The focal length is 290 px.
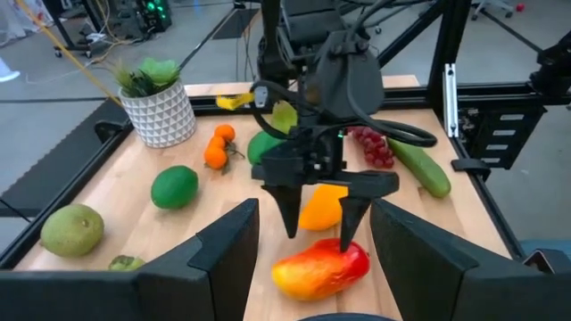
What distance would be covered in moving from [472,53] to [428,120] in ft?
9.69

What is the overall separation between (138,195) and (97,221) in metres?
0.09

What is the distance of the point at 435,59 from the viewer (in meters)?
0.60

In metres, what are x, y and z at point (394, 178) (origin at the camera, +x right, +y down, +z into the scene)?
(0.109, 0.016, 0.294)

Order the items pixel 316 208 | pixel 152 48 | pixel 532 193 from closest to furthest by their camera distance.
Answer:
pixel 316 208 → pixel 532 193 → pixel 152 48

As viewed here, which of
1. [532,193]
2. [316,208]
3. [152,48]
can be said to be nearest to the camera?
[316,208]

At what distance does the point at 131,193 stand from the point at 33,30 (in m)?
6.31

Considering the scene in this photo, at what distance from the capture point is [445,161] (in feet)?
1.72

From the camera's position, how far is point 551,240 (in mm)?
1255

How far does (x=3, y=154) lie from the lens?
2270 mm

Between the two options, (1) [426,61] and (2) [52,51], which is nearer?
(1) [426,61]

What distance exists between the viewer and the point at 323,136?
30.5cm

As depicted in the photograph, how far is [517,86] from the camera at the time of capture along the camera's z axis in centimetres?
65.7

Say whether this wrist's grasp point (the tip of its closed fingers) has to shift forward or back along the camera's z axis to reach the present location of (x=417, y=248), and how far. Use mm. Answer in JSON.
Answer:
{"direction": "back", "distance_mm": 36}

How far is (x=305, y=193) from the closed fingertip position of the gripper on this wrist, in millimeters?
393

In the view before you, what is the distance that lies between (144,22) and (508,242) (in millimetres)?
5034

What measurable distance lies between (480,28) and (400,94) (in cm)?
366.4

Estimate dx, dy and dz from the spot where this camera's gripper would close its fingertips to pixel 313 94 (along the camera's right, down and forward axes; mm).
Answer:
(15, -86, 168)

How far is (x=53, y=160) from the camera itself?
2.10 m

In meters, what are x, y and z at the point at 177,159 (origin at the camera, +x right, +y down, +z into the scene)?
(-0.234, -0.009, 0.609)

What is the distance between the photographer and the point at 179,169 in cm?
48.7

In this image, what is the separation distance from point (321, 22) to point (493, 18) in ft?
13.29

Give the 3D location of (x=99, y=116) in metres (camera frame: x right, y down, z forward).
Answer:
(-1.666, -0.416, 2.536)

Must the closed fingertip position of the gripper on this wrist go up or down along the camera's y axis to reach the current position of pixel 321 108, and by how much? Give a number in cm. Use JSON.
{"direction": "up", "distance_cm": 6.9}

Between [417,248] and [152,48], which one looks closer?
[417,248]

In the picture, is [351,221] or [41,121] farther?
[41,121]

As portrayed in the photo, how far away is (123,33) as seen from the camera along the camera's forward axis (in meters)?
4.17
